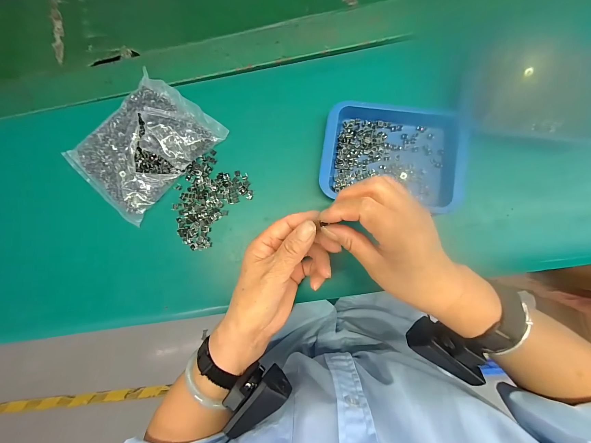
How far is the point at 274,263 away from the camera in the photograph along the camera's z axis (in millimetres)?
214

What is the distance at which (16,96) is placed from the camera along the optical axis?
0.382 meters

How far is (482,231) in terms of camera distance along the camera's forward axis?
291 mm

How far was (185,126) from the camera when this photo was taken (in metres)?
0.309

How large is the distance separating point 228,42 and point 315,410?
42.4cm

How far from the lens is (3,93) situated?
1.244 feet

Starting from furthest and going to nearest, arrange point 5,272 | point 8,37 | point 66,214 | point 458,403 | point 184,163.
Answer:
1. point 66,214
2. point 5,272
3. point 8,37
4. point 184,163
5. point 458,403

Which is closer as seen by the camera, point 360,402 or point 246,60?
point 360,402

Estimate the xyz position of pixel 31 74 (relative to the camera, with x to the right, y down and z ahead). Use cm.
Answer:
(-41.0, -22.8, 38.9)

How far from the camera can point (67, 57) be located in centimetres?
36.8

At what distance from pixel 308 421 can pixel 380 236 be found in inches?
6.34

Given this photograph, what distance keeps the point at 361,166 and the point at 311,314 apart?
0.852 ft

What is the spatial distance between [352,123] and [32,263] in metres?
1.109

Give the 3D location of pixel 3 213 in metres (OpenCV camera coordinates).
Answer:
(-0.862, -0.023, 0.740)

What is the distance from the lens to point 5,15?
1.258ft

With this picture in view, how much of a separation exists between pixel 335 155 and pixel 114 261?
1320 mm

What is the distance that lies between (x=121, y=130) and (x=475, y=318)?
421 mm

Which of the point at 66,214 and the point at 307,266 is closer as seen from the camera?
the point at 307,266

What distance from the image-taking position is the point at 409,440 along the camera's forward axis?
0.186 metres

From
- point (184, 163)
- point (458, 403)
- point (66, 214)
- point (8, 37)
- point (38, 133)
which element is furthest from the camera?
point (66, 214)

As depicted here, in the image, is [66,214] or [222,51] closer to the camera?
[222,51]

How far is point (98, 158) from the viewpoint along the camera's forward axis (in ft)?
1.027

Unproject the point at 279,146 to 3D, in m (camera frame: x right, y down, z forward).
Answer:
(-0.027, -0.124, 0.417)
